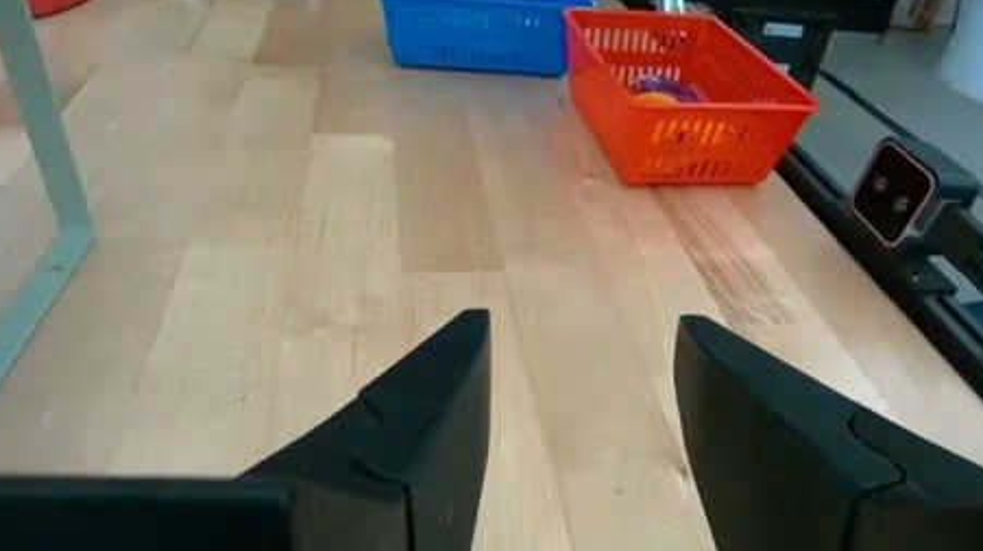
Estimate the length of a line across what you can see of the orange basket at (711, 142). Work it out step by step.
True size ≈ 14.8 cm
Edges: (572, 96), (814, 96)
Size in pixels = 814 - 572 = 242 px
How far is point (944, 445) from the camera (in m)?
0.268
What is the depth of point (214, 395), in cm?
24.9
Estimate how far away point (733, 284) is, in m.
0.336
